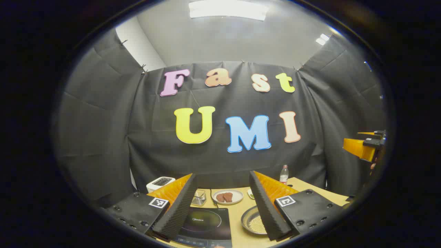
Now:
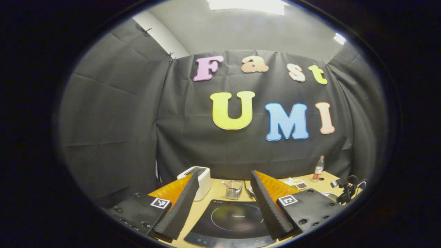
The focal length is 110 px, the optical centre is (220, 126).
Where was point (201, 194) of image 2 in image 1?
hidden
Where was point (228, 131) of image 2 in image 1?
[191, 145]
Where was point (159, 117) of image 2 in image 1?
[130, 132]
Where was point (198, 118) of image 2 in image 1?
[164, 133]
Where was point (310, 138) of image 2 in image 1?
[274, 148]
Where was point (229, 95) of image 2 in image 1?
[191, 110]
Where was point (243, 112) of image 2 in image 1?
[204, 126]
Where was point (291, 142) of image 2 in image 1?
[253, 153]
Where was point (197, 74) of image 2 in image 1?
[163, 89]
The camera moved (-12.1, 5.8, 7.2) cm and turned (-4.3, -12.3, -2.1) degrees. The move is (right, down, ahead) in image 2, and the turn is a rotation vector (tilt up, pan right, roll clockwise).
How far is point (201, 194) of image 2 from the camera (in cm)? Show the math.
In image 1: hidden, so can't triangulate
Depth by eye ≈ 50.1 cm
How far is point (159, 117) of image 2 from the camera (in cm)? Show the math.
In image 1: (130, 132)
Lens distortion: too large to triangulate
Depth by eye ≈ 91.7 cm
